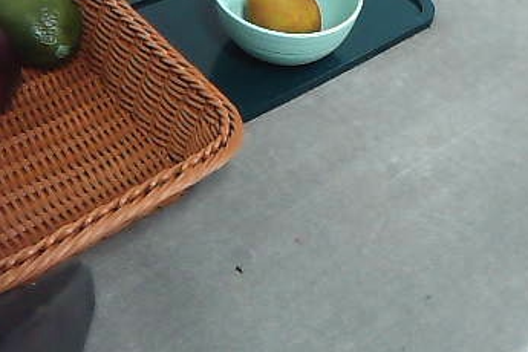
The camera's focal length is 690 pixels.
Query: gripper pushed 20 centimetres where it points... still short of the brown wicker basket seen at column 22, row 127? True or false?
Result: true
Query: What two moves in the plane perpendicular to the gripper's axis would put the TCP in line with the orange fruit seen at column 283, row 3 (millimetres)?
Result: left by 55 millimetres, then down by 41 millimetres
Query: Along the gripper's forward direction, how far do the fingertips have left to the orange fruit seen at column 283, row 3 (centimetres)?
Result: around 43.5 centimetres
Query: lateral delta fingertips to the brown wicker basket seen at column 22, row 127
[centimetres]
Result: left by 22.4 centimetres
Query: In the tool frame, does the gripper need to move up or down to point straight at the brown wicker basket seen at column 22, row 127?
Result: down
